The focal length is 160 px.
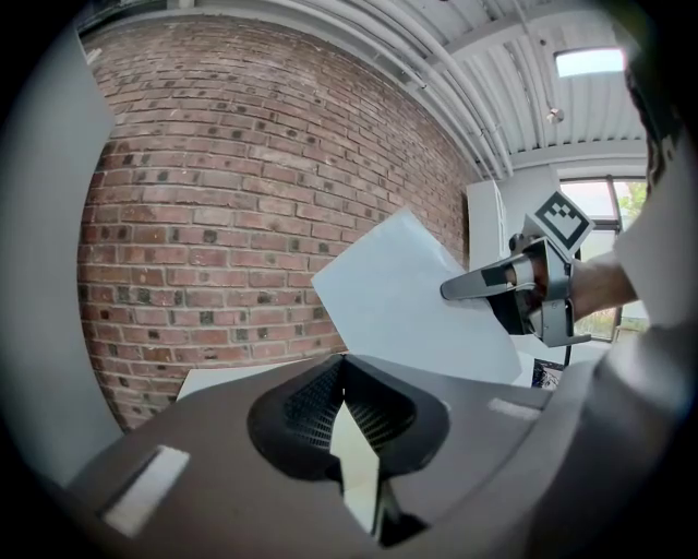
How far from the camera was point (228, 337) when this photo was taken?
42.2 cm

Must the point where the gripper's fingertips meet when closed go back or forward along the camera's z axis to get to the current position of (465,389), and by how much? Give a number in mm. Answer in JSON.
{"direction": "back", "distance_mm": 54}

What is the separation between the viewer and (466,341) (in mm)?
159

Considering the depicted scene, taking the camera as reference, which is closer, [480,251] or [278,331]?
[278,331]

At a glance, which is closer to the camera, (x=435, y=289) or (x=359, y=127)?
(x=435, y=289)

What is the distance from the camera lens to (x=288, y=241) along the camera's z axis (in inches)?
20.04

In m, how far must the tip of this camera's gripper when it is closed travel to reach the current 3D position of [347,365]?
0.013

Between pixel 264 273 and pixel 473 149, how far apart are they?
2.384m

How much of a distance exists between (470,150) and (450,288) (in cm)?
237.3

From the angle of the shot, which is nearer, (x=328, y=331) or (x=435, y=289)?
(x=435, y=289)

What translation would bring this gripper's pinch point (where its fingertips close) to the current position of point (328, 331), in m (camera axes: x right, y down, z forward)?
(-0.077, 0.153, 0.499)

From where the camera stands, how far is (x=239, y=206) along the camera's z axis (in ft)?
1.375

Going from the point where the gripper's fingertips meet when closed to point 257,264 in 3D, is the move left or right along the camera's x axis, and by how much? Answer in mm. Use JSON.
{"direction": "left", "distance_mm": 278}

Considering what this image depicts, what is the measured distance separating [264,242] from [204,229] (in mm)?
182

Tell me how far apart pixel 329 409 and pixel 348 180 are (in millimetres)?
711

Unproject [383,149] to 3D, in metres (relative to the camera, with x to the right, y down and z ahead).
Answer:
(0.187, -0.661, 0.713)

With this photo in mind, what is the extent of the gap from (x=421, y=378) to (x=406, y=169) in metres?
1.038

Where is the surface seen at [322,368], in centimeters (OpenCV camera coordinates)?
(-1.5, 5.4, 8.9)

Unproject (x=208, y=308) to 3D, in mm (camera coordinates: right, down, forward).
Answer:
(-399, 90, 391)

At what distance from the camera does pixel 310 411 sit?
2.74 inches

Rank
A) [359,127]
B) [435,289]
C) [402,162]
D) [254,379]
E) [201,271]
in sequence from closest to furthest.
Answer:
1. [254,379]
2. [435,289]
3. [201,271]
4. [359,127]
5. [402,162]

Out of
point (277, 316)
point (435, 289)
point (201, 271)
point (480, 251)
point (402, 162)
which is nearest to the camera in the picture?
point (435, 289)

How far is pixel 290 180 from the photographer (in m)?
0.494

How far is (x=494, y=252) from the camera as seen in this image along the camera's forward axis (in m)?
1.049

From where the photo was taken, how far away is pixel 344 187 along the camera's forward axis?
60.6cm

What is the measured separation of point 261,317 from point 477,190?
5.921 ft

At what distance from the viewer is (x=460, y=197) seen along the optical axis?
4.165ft
